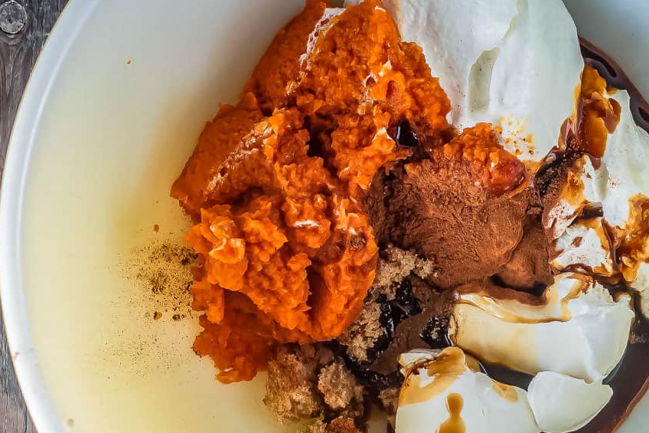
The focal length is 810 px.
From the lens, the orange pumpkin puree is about 221 mm away.
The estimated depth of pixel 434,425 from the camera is 231 mm.
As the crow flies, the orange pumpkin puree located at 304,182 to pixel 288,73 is 34 mm.
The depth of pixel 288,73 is 232 mm.
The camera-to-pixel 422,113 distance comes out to 227 mm.
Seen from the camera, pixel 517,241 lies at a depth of 246 mm.
